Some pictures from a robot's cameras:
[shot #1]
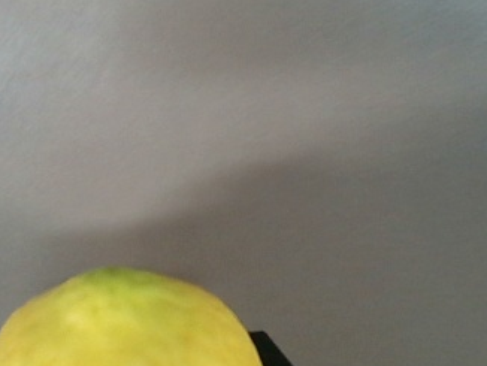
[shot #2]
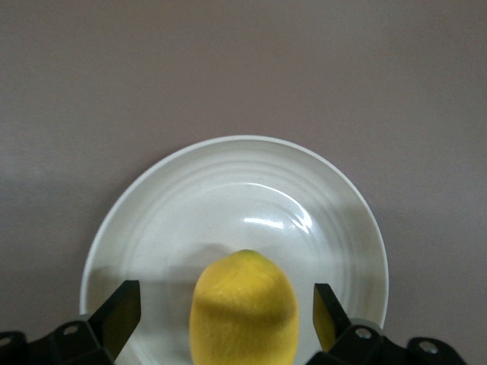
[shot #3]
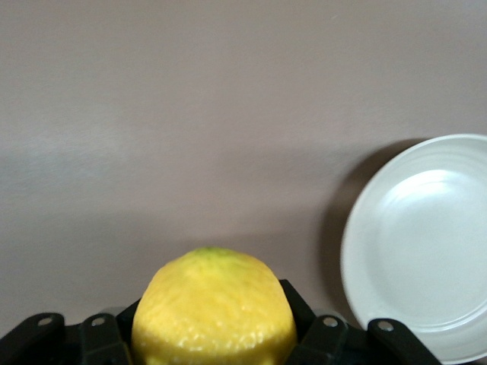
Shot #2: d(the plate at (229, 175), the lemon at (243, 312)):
8.7 cm
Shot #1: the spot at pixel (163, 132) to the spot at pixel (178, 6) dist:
4.3 cm
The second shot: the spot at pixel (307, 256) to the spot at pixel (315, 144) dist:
8.4 cm
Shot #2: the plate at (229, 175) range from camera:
19.8 cm
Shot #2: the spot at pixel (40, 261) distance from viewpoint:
17.8 cm
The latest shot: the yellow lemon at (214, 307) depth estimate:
10.1 cm
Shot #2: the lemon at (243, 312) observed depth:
14.7 cm
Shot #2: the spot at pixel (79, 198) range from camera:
18.5 cm
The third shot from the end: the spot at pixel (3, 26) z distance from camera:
18.7 cm
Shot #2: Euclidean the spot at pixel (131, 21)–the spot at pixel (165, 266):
16.4 cm
